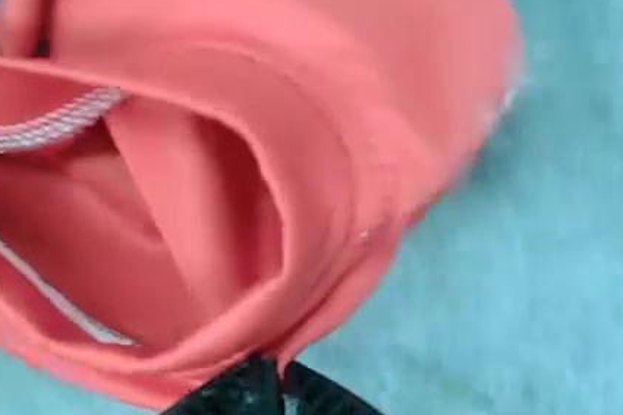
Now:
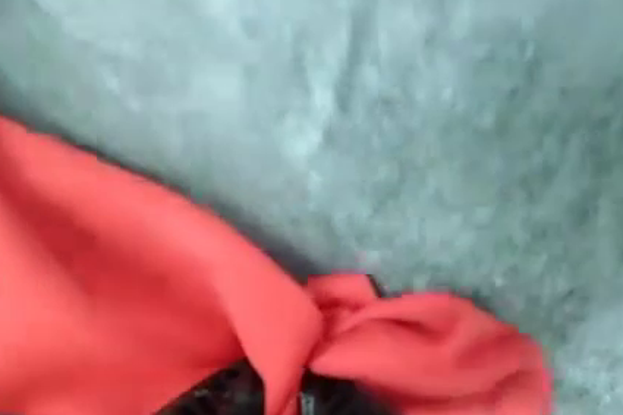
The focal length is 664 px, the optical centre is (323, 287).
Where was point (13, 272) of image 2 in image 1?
out of view
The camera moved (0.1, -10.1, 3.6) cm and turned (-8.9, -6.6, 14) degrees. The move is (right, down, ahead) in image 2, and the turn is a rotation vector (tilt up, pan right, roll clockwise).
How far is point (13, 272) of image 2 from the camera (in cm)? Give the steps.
Same point in image 1: out of view, so can't triangulate
Depth: about 11.3 cm
